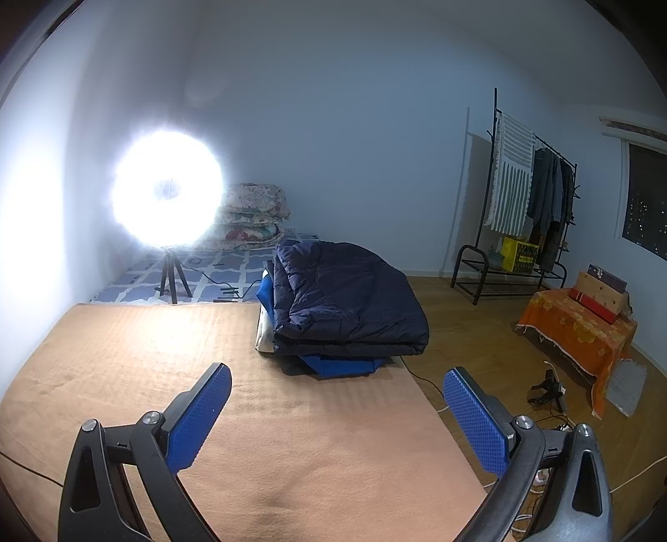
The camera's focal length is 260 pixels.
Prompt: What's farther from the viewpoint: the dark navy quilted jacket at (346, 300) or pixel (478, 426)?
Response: The dark navy quilted jacket at (346, 300), it's more distant.

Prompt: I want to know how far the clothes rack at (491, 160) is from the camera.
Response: Depth: 148.2cm.

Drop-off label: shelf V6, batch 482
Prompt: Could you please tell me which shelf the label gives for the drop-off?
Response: Shelf V6

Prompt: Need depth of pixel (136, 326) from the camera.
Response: The camera is 51.0cm from pixel (136, 326).

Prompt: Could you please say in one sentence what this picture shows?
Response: A gripper with two blue-padded fingers faces a folded dark navy padded item on a tan covering, in a room with a bright light on a tripod and a clothes rack.

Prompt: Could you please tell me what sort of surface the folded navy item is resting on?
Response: A flat, tan fabric-like covering

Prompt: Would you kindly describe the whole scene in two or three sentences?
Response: In a pale-walled room, a folded navy quilted item rests on a wide tan surface, with the two blue-padded fingers of a gripper in the foreground. A very bright round light on a tripod stands to the left, near folded floral bedding on a blue patterned sheet. To the right are a black rack with hanging clothes, a small table with an orange cloth and some boxes on it, and a dark window.

